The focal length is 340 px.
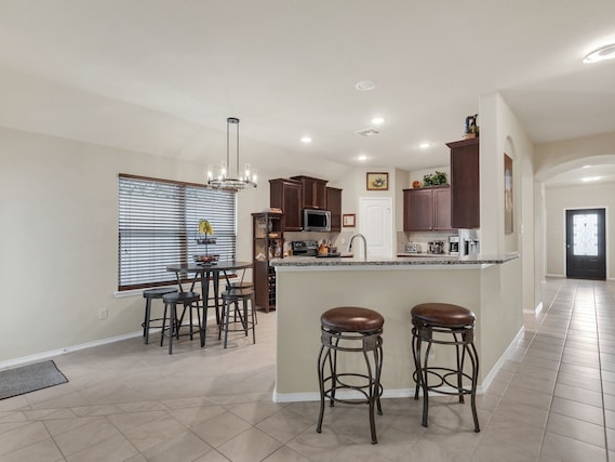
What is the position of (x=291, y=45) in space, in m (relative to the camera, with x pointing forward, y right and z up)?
(2.52, -0.12, 1.38)

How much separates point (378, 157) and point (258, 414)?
485 cm

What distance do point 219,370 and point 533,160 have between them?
5366 millimetres

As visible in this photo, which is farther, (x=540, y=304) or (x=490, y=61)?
(x=540, y=304)

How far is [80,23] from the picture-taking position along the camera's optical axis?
7.43 feet

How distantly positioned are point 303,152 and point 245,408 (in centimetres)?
414

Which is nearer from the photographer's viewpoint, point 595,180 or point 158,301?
point 158,301

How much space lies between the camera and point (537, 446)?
6.49 feet

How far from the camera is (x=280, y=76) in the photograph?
9.83ft

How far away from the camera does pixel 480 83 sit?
10.3 ft

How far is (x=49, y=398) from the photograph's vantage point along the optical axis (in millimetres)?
2711

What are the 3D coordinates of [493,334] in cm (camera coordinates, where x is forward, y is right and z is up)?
(299, 167, -93)

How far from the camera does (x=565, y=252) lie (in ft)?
31.1

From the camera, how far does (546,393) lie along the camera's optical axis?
2640mm

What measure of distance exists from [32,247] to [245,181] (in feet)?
7.60

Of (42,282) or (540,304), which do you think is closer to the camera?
(42,282)

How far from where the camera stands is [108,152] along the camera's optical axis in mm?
4150

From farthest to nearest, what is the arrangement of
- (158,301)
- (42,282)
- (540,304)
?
(540,304)
(158,301)
(42,282)

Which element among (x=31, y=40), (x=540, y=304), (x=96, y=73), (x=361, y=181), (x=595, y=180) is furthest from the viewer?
(x=595, y=180)

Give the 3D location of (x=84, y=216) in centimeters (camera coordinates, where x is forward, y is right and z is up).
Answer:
(395, -258, 16)

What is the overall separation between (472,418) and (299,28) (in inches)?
115

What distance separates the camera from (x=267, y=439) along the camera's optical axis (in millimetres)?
2100

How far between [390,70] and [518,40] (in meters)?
0.94
